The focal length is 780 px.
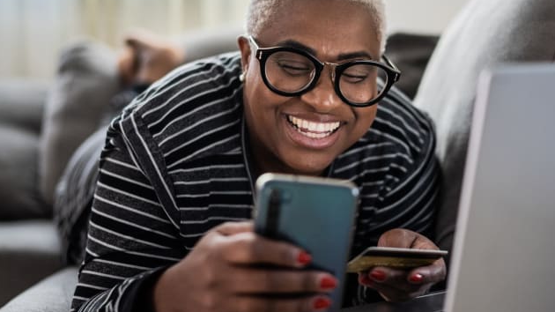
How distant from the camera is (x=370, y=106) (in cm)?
109

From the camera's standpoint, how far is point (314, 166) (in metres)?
1.12

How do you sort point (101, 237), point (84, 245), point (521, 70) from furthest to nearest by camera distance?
point (84, 245) → point (101, 237) → point (521, 70)

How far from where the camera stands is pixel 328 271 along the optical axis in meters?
0.72

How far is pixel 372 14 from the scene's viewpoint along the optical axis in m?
1.09

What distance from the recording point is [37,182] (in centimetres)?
224

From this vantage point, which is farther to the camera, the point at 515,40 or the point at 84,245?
the point at 84,245

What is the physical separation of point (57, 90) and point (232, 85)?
4.07ft

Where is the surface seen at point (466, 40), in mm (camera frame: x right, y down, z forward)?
(341, -209, 1384)

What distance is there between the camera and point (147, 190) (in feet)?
3.45

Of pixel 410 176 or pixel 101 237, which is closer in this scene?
pixel 101 237

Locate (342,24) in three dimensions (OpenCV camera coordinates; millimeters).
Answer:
(87, -177, 1040)

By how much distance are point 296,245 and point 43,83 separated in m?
2.01

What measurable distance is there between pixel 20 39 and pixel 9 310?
6.89ft

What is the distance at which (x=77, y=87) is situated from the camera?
2259 mm

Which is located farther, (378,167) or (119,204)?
(378,167)

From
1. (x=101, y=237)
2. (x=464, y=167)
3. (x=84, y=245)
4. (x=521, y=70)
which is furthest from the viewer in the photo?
(x=84, y=245)

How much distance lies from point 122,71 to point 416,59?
0.92 metres

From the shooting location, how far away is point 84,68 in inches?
90.2

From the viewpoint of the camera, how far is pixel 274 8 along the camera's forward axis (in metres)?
1.07

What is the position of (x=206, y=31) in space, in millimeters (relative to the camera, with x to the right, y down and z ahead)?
(-207, -365, 2290)

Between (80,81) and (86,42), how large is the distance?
0.18 metres

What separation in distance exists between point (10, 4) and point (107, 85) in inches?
39.6
